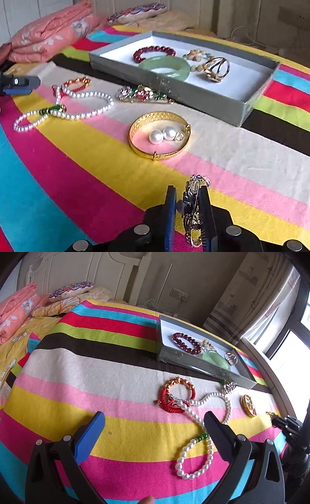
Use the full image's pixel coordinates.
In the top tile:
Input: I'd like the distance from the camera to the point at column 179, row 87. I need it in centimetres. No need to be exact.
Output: It's 23 cm away.
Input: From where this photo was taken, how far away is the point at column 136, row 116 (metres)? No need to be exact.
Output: About 0.23 m.
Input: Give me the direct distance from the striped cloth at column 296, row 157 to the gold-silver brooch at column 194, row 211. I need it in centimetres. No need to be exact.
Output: About 13 cm, straight-line.
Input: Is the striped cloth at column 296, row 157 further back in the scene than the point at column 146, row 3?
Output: no
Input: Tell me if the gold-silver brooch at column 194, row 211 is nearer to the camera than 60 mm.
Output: no
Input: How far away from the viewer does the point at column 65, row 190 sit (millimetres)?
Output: It's 158 mm away.
